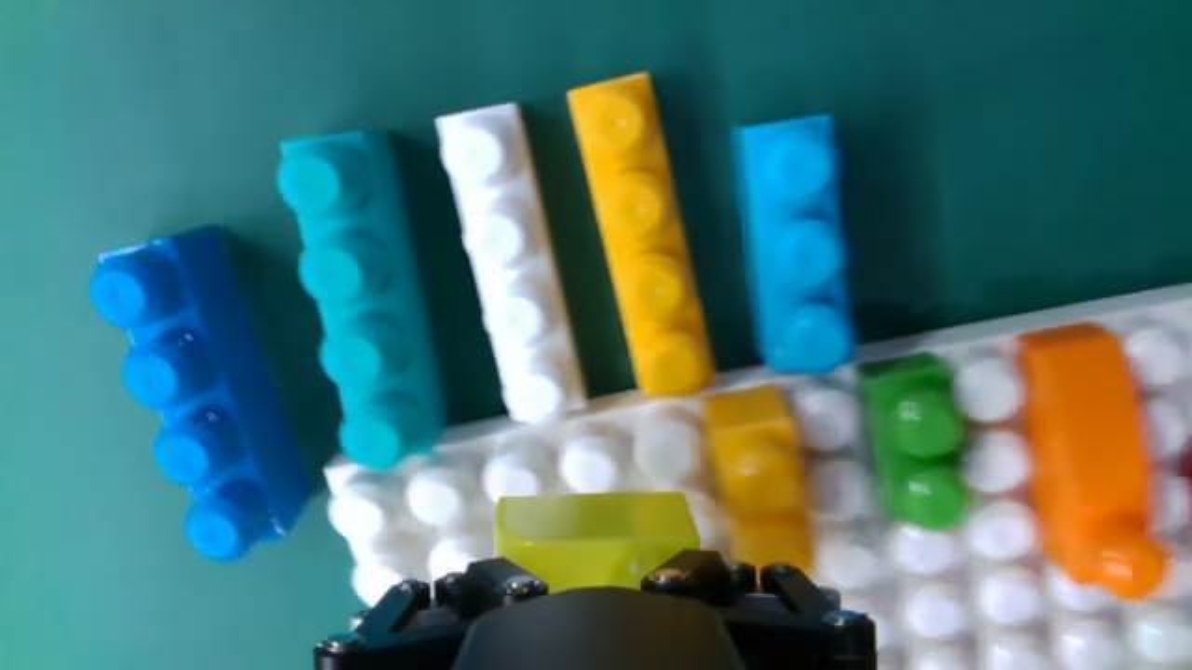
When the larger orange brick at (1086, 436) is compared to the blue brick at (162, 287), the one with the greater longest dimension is the blue brick.
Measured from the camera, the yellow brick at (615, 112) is 12 inches away.
